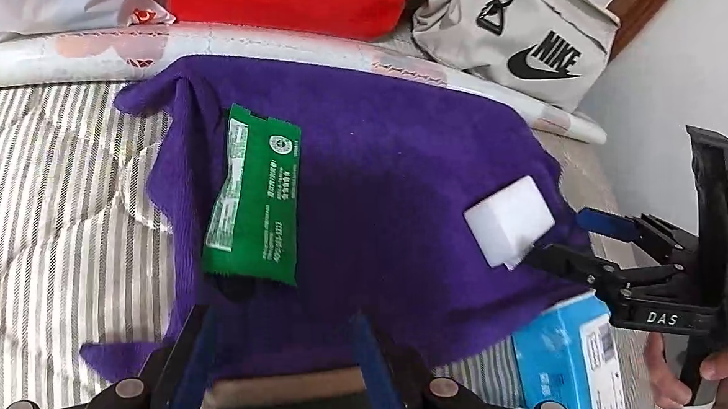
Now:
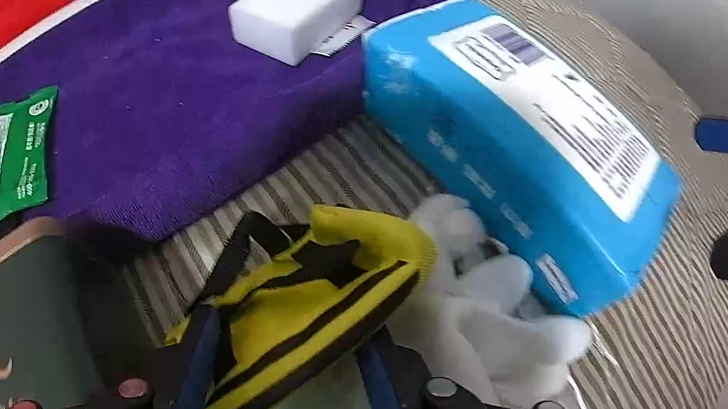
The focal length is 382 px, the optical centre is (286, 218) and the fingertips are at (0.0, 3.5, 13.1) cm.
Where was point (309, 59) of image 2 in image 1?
[500, 268]
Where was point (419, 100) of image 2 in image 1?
[555, 358]
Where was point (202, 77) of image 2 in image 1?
[430, 233]
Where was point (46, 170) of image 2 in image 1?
[296, 244]
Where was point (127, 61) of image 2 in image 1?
[374, 161]
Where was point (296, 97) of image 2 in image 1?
[496, 317]
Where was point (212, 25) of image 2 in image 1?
[444, 175]
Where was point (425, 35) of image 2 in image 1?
[579, 323]
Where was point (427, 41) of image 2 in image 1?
[579, 329]
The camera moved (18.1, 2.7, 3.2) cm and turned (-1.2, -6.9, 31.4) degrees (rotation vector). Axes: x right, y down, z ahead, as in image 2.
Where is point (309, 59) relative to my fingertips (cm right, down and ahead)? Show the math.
Match in image 1: (500, 268)
Lens distortion: too large to triangulate
Depth by eye ~ 22.0 cm
Right of the camera ~ 1.4 cm
Down from the camera ~ -9.8 cm
From the fingertips = (right, down, depth) - fingertips = (1.4, -9.8, 22.0) - (0.0, 3.5, 13.1) = (1.4, -13.3, 8.9) cm
Would closing now pinch that exact spot? no
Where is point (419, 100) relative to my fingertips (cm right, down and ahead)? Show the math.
Match in image 1: (555, 358)
Lens distortion: too large to triangulate
Depth by eye ~ 15.3 cm
Right of the camera ~ 5.8 cm
Down from the camera ~ -5.1 cm
From the fingertips = (right, down, depth) - fingertips = (5.8, -5.1, 15.3) - (0.0, 3.5, 13.1) = (5.8, -8.6, 2.2) cm
Would closing now pinch that exact spot? no
